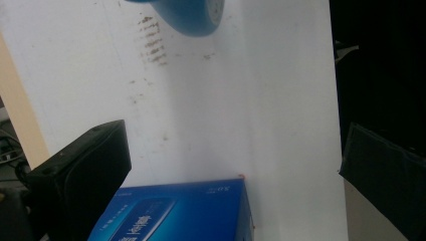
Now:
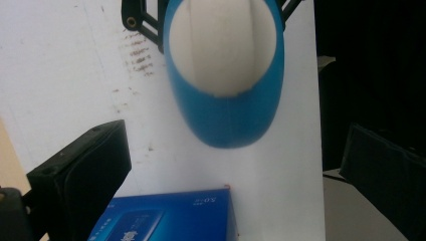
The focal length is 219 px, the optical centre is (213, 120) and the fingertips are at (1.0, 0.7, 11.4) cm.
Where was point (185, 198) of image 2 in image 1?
[198, 187]
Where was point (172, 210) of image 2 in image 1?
[185, 198]
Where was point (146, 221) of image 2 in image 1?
[159, 207]
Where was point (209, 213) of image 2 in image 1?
[221, 202]
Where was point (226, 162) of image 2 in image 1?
[240, 151]
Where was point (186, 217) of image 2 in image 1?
[198, 204]
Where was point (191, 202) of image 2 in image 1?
[204, 191]
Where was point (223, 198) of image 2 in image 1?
[237, 188]
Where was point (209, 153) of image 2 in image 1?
[223, 142]
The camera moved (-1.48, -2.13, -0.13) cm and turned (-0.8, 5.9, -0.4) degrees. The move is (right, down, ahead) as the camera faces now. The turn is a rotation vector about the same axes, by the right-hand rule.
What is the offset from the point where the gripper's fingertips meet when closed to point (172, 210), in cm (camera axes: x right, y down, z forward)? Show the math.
Match in image 1: (185, 198)
Lens distortion: small
Corrected for the turn = (185, 198) rotated by (0.8, -5.9, 0.4) degrees = (161, 196)
Shift in y = 196 − 210 = -14 px
Pixels from centre = 196 − 120 = 76 px
Depth = (focal length × move down − pixels from centre × move ahead) ÷ shift = (219 × (-2.13) − 76 × (-0.13)) ÷ (-14) = (-466.47 − (-9.88)) ÷ (-14) = -456.59 ÷ (-14) = 32.6 cm
Right of the camera = (x − centre x) × depth ÷ focal length = (172 − 213) × 32.6 ÷ 219 = -6.1 cm
Down from the camera = (y − centre y) × depth ÷ focal length = (210 − 120) × 32.6 ÷ 219 = 13.4 cm
From the fingertips = (right, down, depth) − fingertips = (-6.1, 13.4, 32.6) − (1.0, 0.7, 11.4) = (-7.1, 12.7, 21.2) cm
Is that point where the fingertips would close? no
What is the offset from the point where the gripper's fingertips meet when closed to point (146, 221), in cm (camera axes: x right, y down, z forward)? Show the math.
Match in image 1: (159, 207)
Lens distortion: small
Corrected for the turn = (159, 207) rotated by (0.8, -5.9, 0.4) degrees = (134, 206)
Shift in y = 206 − 221 = -15 px
Pixels from centre = 206 − 120 = 86 px
Depth = (focal length × move down − pixels from centre × move ahead) ÷ shift = (219 × (-2.13) − 86 × (-0.13)) ÷ (-15) = (-466.47 − (-11.18)) ÷ (-15) = -455.29 ÷ (-15) = 30.4 cm
Right of the camera ≈ -9.4 cm
Down from the camera ≈ 14.1 cm
From the fingertips = (right, down, depth) − fingertips = (-9.4, 14.1, 30.4) − (1.0, 0.7, 11.4) = (-10.4, 13.4, 19.0) cm
Is that point where the fingertips would close? no
